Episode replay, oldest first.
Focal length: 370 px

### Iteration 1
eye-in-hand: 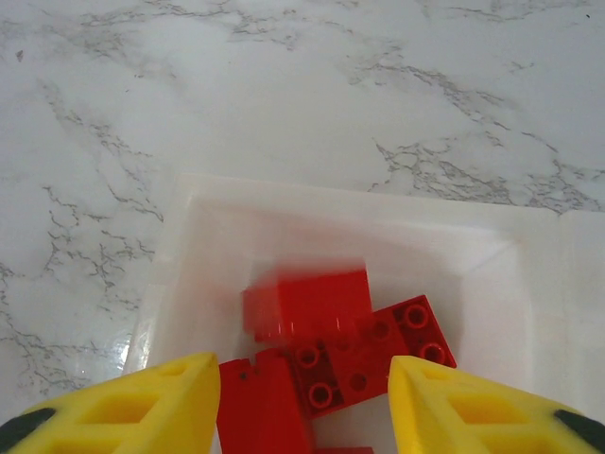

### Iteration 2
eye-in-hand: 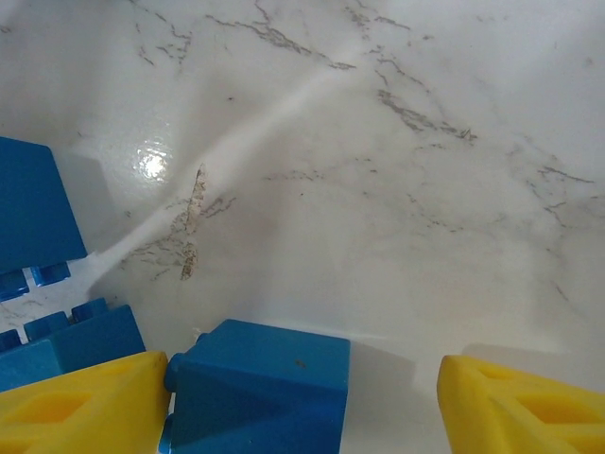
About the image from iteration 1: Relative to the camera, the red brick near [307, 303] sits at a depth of 5 inches.
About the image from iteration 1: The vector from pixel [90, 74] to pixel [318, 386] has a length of 10 inches.
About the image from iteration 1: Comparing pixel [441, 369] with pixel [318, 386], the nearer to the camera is pixel [441, 369].
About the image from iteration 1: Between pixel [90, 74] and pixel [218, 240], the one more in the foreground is pixel [218, 240].
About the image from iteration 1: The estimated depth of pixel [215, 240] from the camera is 5 inches.
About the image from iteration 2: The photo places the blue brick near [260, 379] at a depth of 3 inches.
